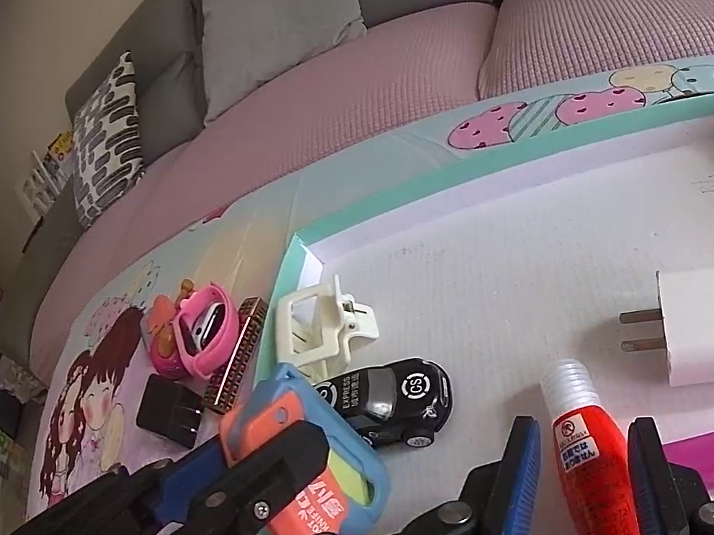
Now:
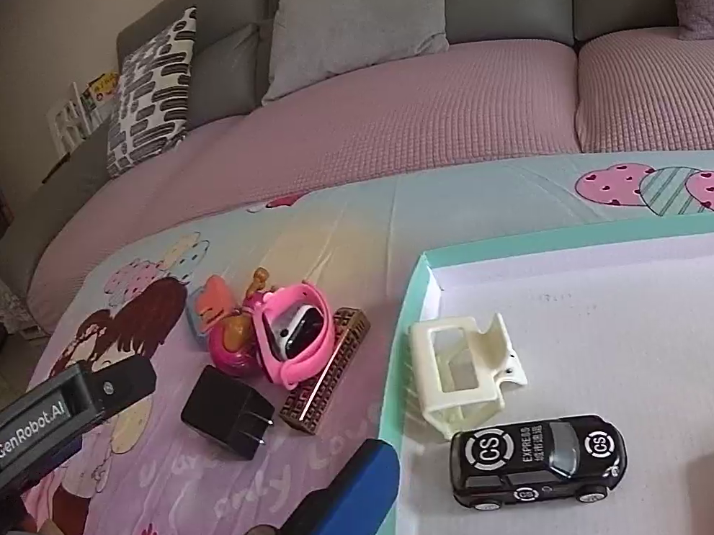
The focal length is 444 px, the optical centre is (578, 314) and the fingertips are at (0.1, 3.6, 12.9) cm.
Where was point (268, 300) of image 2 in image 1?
[184, 306]
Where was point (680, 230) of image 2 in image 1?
[532, 155]
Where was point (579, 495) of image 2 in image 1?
[405, 438]
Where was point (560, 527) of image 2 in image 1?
[397, 473]
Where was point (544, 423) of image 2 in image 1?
[362, 370]
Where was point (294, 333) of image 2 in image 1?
[207, 330]
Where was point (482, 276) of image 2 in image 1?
[352, 242]
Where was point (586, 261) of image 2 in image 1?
[441, 207]
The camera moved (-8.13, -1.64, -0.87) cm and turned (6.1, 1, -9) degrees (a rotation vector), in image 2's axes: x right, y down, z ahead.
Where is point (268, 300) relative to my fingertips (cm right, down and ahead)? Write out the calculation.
Match in image 1: (184, 306)
Lens distortion: too large to triangulate
Estimated depth ≈ 21.3 cm
Right of the camera ≈ -18.1 cm
Down from the camera ≈ -0.8 cm
Offset = (right, down, depth) - fingertips = (-18.1, -0.8, 21.3) - (0.1, 3.6, 12.9) = (-18.2, -4.4, 8.4) cm
Between the fingers? no
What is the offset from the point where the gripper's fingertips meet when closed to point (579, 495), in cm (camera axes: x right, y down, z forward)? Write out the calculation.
Match in image 1: (405, 438)
Lens distortion: too large to triangulate
Estimated depth ≈ 16.5 cm
Right of the camera ≈ 0.0 cm
Down from the camera ≈ 7.1 cm
Offset = (right, down, depth) - fingertips = (0.0, 7.1, 16.5) - (0.1, 3.6, 12.9) = (-0.1, 3.5, 3.6) cm
Between the fingers? no
